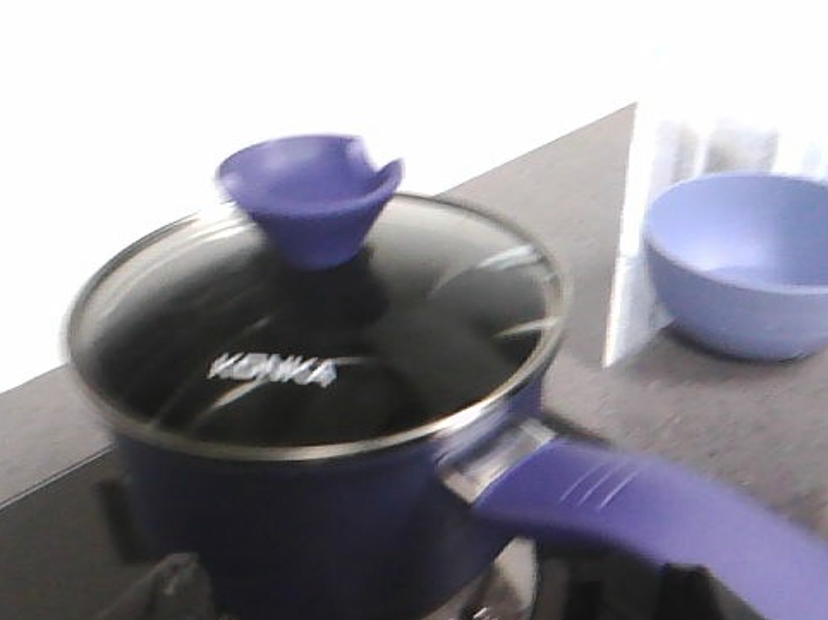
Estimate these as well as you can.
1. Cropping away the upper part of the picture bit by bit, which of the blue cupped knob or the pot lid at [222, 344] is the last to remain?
the pot lid
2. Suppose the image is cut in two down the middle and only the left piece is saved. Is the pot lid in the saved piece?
yes
